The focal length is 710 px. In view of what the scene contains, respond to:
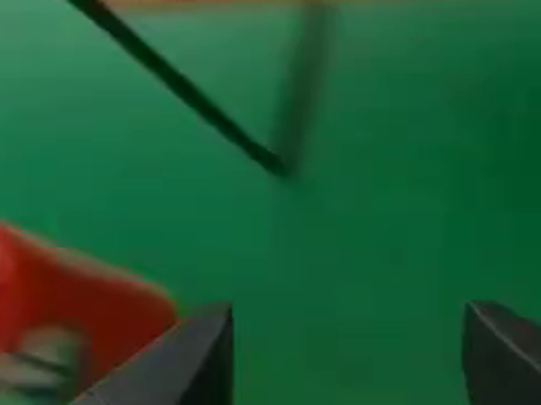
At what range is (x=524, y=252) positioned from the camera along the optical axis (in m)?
0.291

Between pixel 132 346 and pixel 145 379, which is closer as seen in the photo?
pixel 145 379

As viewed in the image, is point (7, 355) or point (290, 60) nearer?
point (7, 355)

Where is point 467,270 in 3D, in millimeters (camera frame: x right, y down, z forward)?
(85, 29, 301)

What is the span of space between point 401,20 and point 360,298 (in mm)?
148

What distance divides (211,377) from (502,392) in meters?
0.037

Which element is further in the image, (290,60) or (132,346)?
(290,60)

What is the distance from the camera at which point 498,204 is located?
0.305 m

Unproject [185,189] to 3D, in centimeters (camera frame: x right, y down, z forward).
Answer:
(-4.7, -0.7, 39.8)

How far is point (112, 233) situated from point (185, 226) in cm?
5.1

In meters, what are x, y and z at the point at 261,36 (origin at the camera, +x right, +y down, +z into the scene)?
(-0.005, -0.096, 0.413)

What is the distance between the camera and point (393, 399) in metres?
0.297

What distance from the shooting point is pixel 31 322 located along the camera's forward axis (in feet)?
0.784

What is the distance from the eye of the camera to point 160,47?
0.450 metres

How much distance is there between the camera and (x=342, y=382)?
31.2cm

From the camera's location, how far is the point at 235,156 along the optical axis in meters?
0.389

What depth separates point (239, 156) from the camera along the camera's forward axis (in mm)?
388

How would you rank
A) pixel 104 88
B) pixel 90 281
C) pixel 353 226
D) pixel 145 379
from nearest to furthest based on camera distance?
pixel 145 379
pixel 90 281
pixel 353 226
pixel 104 88

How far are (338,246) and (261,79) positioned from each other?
0.378 ft

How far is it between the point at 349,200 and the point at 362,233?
0.019 meters

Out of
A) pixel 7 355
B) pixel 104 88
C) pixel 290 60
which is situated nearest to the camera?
pixel 7 355

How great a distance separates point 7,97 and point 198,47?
0.531 feet

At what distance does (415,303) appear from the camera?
1.010 feet
